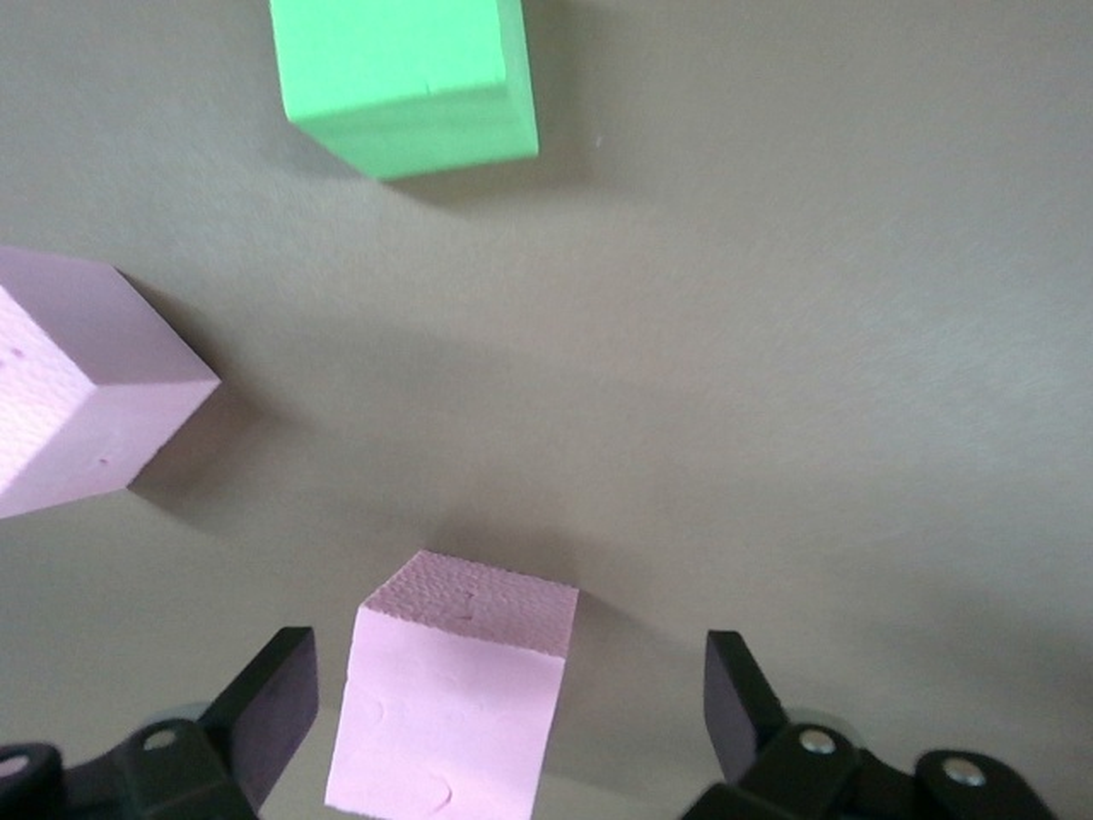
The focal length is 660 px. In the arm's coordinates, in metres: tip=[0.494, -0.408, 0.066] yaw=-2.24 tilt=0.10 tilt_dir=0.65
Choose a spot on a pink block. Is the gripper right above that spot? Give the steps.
Pink block: at (461, 641)
Going straight down, the gripper lands at: (524, 630)
Gap right in the image ≈ -0.016 m
Gap up in the image ≈ -0.001 m
Image right, in the arm's axes = (cos(yaw), sin(yaw)) = (cos(-2.24), sin(-2.24)) = (-0.620, -0.784)
Image up, in the arm's axes = (-sin(yaw), cos(yaw)) = (0.784, -0.620)
Move = gap right * image right + gap up * image up = -0.016 * (-0.620, -0.784) + (-0.001) * (0.784, -0.620) = (0.009, 0.013) m
Target = tip + move = (0.494, -0.408) + (0.009, 0.013) = (0.503, -0.395) m
Length of the move = sqrt(0.009^2 + 0.013^2) = 0.016 m
Lined up (within 0.02 m)? 0.016 < 0.02, so yes
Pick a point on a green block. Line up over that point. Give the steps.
Green block: at (407, 86)
Going straight down, the gripper lands at: (524, 630)
Gap right in the image ≈ -0.024 m
Gap up in the image ≈ 0.145 m
Image right, in the arm's axes = (cos(yaw), sin(yaw)) = (cos(-2.24), sin(-2.24)) = (-0.620, -0.784)
Image up, in the arm's axes = (-sin(yaw), cos(yaw)) = (0.784, -0.620)
Move = gap right * image right + gap up * image up = -0.024 * (-0.620, -0.784) + 0.145 * (0.784, -0.620) = (0.129, -0.071) m
Target = tip + move = (0.494, -0.408) + (0.129, -0.071) = (0.623, -0.479) m
Length of the move = sqrt(0.129^2 + (-0.071)^2) = 0.147 m
Lined up before the move (within 0.02 m)? 0.147 >= 0.02, so no
